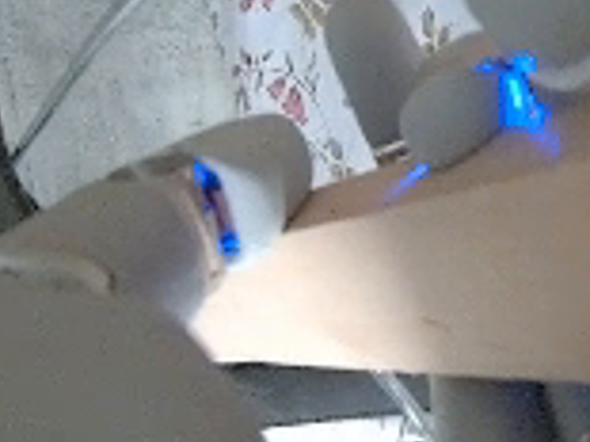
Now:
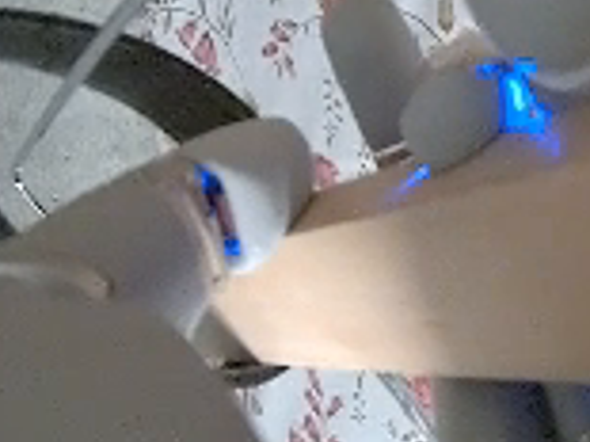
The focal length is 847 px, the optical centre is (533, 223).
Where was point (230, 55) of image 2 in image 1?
[316, 107]
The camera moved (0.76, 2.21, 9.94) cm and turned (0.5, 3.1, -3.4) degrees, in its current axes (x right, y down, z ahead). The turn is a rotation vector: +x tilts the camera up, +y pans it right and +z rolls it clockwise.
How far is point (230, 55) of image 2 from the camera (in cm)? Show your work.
Match in image 1: (316, 107)
Lens distortion: small, but non-square pixels can throw off triangulation
Depth ≈ 77.8 cm
